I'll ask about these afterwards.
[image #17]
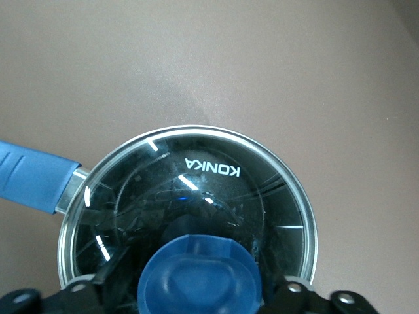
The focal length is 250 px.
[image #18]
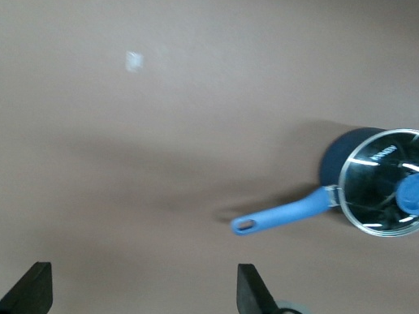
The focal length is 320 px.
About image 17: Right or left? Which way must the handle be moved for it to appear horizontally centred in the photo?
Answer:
Right.
